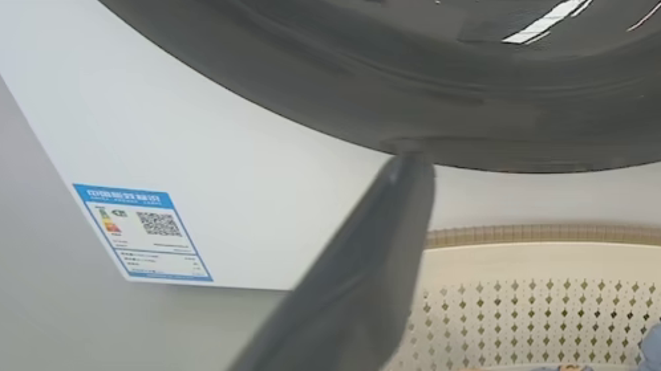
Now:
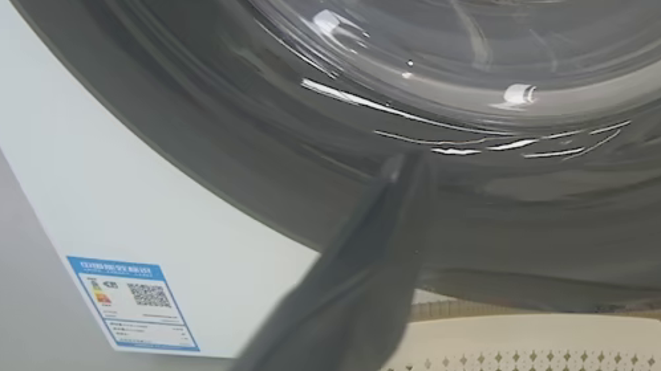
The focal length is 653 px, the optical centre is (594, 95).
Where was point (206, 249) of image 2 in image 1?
[215, 176]
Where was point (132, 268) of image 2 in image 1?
[141, 196]
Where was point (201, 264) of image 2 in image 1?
[211, 191]
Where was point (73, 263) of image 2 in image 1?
[80, 190]
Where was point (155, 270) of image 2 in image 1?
[165, 198]
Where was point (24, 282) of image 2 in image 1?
[35, 215]
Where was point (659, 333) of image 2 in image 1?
out of view
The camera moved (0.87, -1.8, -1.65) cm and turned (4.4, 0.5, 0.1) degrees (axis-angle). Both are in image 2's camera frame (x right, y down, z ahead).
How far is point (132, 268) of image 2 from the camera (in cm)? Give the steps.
In image 1: (141, 196)
Lens distortion: too large to triangulate
Depth by eye: about 44.7 cm
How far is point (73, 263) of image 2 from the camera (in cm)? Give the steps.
In image 1: (80, 190)
Lens distortion: too large to triangulate
Depth by eye: about 44.3 cm
